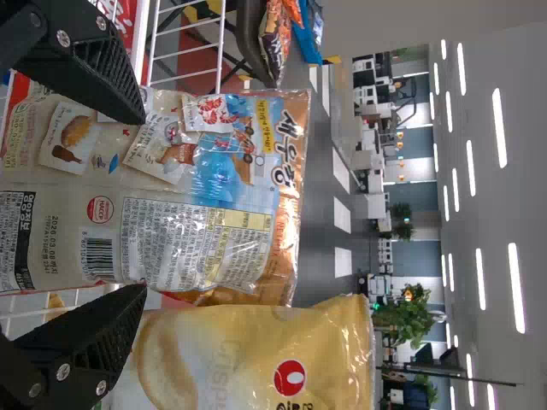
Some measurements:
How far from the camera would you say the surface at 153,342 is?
186 mm

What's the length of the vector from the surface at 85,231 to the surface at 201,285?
74 mm

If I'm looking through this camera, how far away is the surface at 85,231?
183 mm

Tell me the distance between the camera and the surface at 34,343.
98 mm

